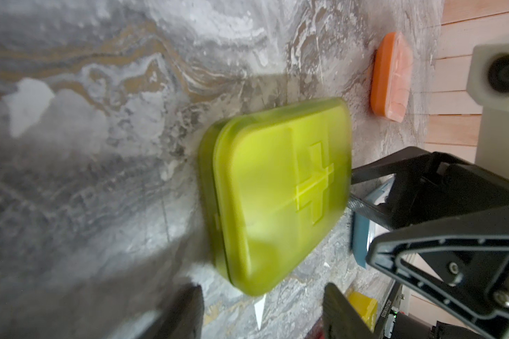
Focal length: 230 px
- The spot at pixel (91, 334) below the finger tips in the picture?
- yes
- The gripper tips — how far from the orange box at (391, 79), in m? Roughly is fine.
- about 0.19 meters
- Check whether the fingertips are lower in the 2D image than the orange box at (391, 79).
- yes
